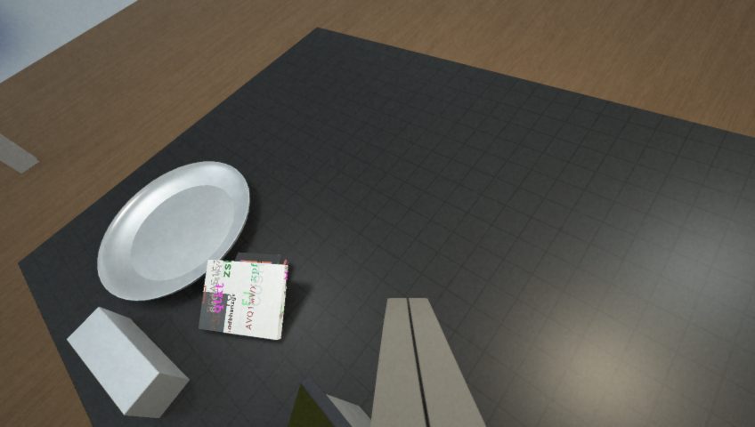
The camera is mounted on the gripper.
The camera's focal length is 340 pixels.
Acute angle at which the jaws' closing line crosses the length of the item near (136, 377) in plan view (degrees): 34
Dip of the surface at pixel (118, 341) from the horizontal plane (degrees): 0
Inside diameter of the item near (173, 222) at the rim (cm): 26.8
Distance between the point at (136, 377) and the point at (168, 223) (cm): 28.4
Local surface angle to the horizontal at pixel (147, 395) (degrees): 89
